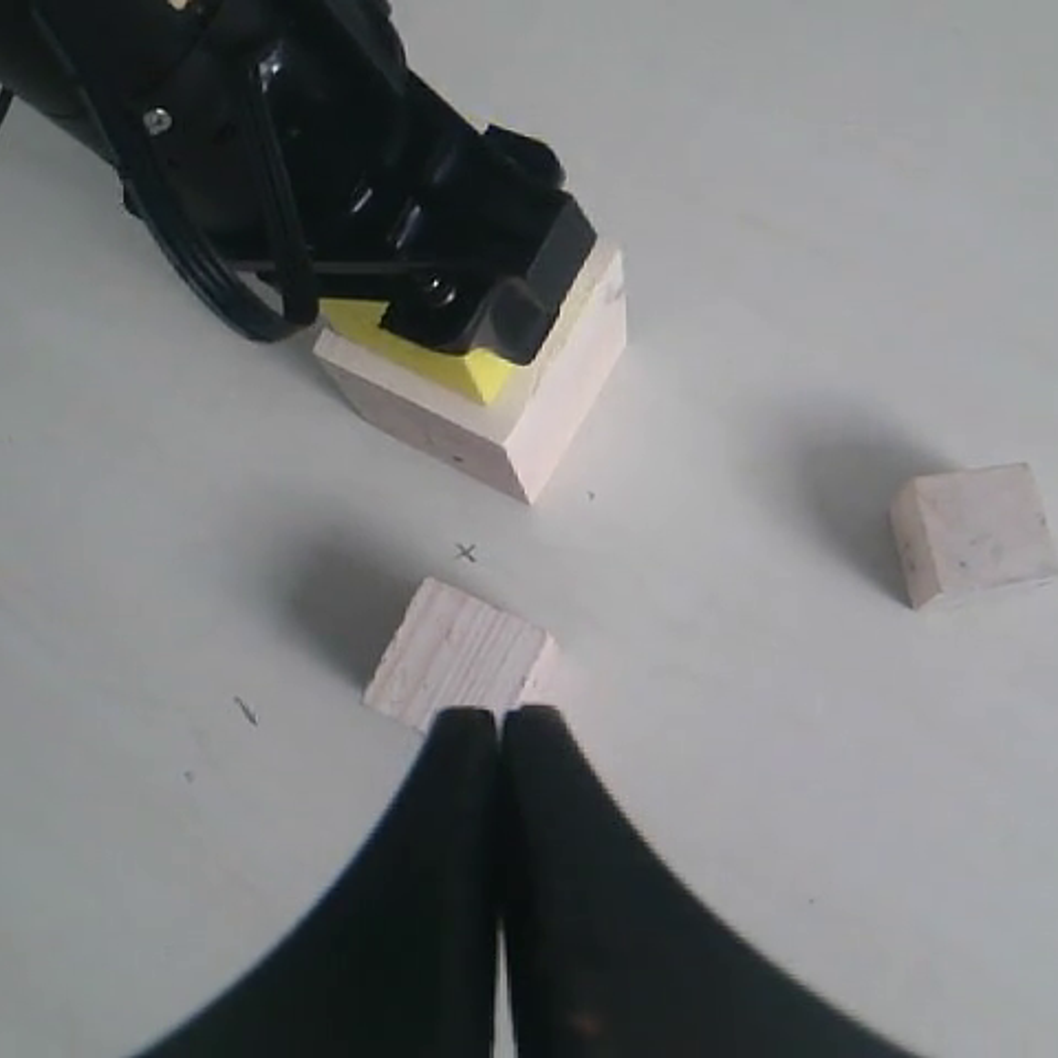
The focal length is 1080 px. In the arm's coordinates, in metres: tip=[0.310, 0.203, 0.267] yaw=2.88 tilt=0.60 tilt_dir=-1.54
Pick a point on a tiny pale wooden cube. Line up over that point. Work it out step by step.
Tiny pale wooden cube: at (970, 527)
Where the gripper would land: (624, 744)
Gap right in the picture: about 0.117 m
Gap up in the picture: about 0.073 m
Picture right, in the arm's axes = (cos(yaw), sin(yaw)) = (cos(2.88), sin(2.88)) = (-0.966, 0.259)
Picture up, in the arm's axes = (-sin(yaw), cos(yaw)) = (-0.259, -0.966)
Move = gap right * picture right + gap up * picture up = 0.117 * (-0.966, 0.259) + 0.073 * (-0.259, -0.966) = (-0.132, -0.040) m
New position = tip + move = (0.310, 0.203) + (-0.132, -0.040) = (0.178, 0.163) m
Length of the move = sqrt((-0.132)^2 + (-0.040)^2) = 0.138 m
Lined up already (within 0.02 m)? 0.138 >= 0.02, so no
